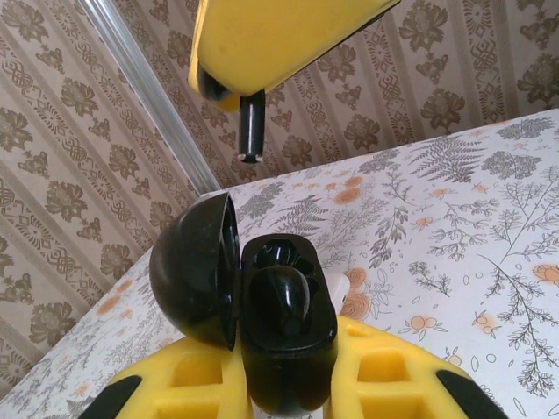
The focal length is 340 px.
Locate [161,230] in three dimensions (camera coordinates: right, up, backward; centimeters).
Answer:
(-25.1, -4.4, -72.4)

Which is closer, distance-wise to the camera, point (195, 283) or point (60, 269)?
point (195, 283)

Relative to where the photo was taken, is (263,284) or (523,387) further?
(523,387)

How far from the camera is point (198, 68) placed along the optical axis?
8.3 centimetres

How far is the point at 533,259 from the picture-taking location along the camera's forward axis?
278 mm

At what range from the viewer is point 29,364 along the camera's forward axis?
487 millimetres

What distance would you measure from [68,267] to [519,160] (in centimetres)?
66.4

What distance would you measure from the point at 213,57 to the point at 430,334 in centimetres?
26.5

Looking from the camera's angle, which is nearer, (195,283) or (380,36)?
(195,283)

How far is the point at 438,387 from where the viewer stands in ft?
0.19

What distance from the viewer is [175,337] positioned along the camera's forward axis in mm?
400

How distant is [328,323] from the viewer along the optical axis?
6.9 centimetres

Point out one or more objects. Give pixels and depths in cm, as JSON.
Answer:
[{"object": "domed lid", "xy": [196, 271], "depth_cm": 6.3}, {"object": "seated earbud", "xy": [279, 297], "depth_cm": 6.6}, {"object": "charging case", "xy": [288, 368], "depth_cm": 6.6}]

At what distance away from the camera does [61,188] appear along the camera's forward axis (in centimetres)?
56.8

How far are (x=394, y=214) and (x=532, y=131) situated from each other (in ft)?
0.71

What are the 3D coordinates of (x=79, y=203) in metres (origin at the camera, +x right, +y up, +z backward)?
(-0.346, 0.010, -0.589)

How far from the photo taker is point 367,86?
58.8cm

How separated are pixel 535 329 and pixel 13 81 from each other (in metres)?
0.72
